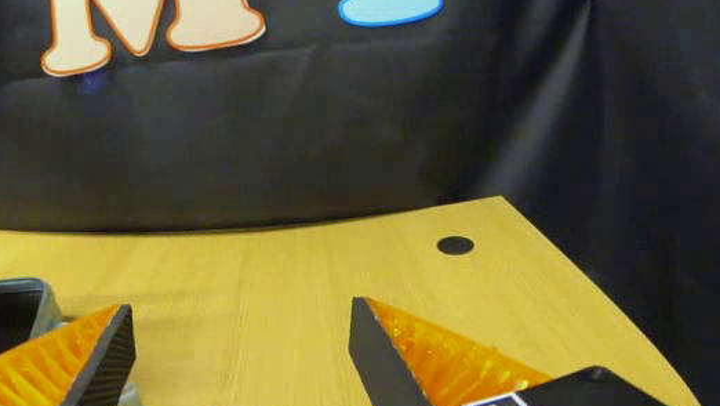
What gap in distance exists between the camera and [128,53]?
1.847 feet

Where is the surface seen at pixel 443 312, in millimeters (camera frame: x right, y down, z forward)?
(109, 156, 528)

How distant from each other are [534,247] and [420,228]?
0.630 feet

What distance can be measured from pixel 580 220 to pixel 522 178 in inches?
8.30

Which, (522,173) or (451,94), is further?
(522,173)

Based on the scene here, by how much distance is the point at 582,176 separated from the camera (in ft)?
2.697

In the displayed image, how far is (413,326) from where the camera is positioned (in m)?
0.139

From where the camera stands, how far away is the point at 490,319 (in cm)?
50.5

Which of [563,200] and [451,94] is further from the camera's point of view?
[563,200]

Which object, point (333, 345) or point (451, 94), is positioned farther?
point (451, 94)

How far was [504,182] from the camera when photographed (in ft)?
2.616

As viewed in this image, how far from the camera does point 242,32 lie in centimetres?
59.1

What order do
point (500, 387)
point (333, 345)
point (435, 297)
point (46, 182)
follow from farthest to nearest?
point (46, 182), point (435, 297), point (333, 345), point (500, 387)

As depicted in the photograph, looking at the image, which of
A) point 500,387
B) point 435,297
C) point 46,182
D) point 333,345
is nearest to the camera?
point 500,387

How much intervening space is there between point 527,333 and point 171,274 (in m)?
0.496

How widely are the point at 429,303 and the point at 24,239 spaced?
723mm

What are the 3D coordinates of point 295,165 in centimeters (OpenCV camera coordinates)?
(-10.3, -6.9, 69.6)

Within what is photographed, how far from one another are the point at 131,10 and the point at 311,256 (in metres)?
0.514

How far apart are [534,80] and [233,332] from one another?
26.21 inches

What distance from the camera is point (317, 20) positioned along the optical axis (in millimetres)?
607

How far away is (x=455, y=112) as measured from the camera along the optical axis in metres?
0.712

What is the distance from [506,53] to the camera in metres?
0.689

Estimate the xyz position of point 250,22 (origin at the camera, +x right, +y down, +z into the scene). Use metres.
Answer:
(-0.156, -0.306, 0.588)
